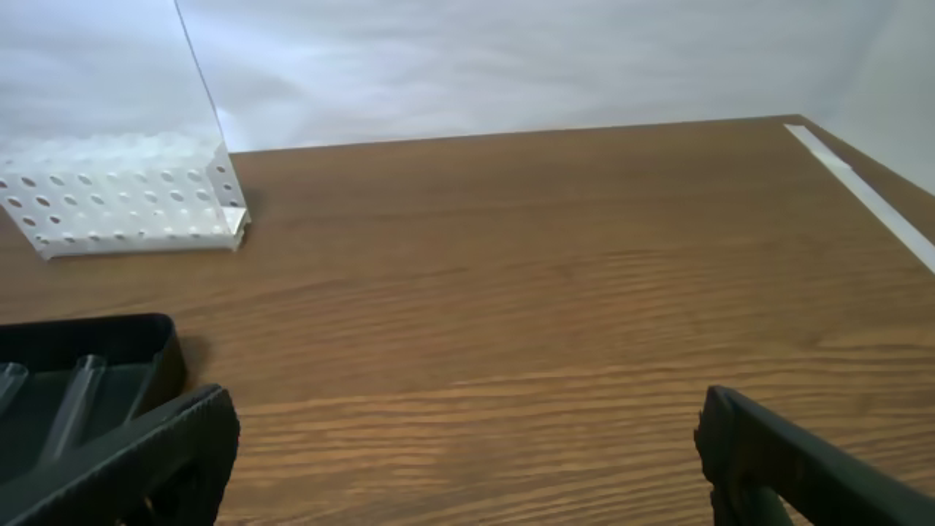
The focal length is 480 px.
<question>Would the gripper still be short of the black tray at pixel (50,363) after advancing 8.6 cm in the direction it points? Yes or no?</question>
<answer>Yes</answer>
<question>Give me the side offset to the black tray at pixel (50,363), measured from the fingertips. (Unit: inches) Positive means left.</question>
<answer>+11.7</answer>
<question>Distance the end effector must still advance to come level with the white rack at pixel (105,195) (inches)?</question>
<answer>11.1</answer>
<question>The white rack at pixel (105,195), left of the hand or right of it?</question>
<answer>left</answer>
